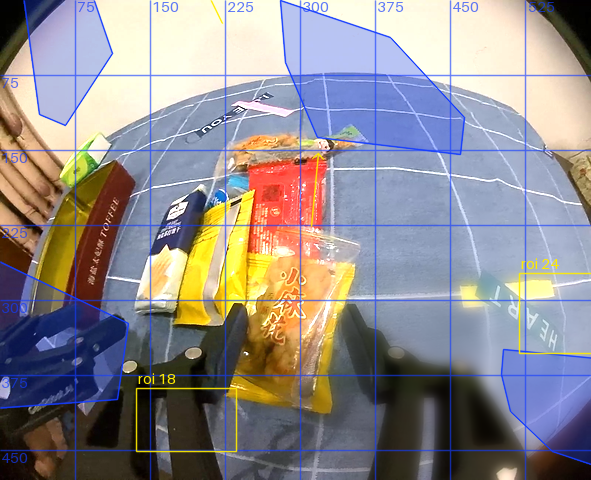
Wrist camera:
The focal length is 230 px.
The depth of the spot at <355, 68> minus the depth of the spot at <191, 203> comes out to 14.4 cm.
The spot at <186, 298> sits 14.8 cm from the camera.
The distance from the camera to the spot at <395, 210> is 17.8 cm.
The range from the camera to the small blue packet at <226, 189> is 18.5 cm.
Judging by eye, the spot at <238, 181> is 18.8 cm from the camera.
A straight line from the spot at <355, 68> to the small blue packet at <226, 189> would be 37.4 cm long.
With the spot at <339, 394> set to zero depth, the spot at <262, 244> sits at 3.3 cm.
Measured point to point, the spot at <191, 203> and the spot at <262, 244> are 7.9 cm apart.
